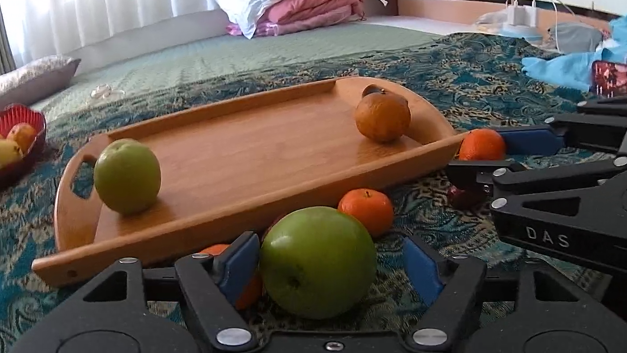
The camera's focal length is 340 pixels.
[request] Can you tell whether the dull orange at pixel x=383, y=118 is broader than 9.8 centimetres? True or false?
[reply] false
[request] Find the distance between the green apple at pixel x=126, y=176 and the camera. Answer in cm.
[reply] 21.2 centimetres
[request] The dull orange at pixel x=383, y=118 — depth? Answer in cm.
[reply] 29.8 centimetres
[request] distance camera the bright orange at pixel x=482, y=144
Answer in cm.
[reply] 19.2 centimetres
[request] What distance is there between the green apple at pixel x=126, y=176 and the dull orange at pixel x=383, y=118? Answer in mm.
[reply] 220 millimetres
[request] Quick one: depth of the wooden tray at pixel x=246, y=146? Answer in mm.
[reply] 330 millimetres
